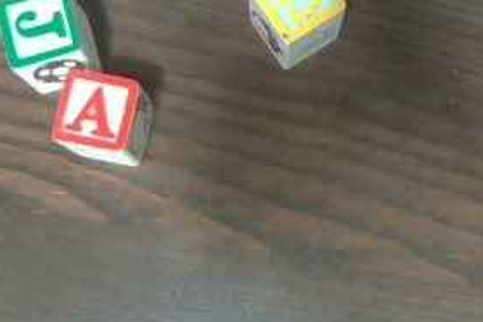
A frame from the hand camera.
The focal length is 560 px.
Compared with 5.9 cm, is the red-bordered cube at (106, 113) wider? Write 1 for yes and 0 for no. 0
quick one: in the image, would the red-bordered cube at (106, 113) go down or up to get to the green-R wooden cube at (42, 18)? up
